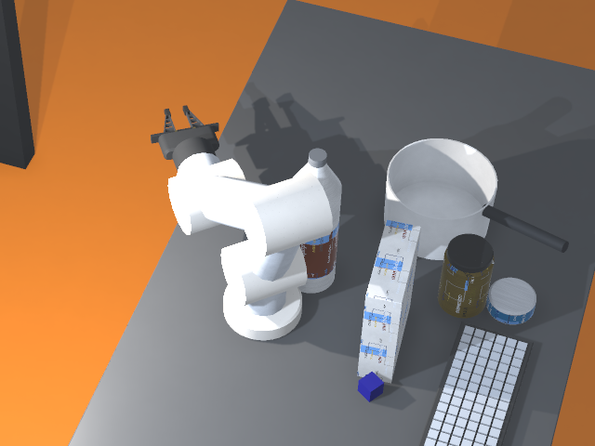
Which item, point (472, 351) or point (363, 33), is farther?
point (363, 33)

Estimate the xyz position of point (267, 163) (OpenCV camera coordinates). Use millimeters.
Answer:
(-58, -115, 2978)

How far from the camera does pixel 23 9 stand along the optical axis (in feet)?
13.726

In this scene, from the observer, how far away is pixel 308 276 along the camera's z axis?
8.980 feet

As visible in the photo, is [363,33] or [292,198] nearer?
[292,198]

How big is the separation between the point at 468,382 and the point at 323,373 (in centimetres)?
24.6

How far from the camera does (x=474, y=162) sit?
2.878 meters

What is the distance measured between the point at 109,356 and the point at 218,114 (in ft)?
2.596

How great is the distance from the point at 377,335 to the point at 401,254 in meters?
0.140

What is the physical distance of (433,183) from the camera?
2952mm

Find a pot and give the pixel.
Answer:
(449, 193)

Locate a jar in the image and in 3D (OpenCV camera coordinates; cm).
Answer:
[466, 275], at (28.7, 8.9, 265.4)

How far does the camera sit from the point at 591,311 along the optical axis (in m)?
3.569

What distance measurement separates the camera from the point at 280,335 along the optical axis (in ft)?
8.852

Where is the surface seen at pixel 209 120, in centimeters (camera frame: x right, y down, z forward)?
(-22.2, -25.9, 393.3)

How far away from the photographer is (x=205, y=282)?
278.1 centimetres

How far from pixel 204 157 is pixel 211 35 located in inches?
57.88

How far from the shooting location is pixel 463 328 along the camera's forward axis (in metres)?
2.714

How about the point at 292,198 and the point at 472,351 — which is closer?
the point at 292,198
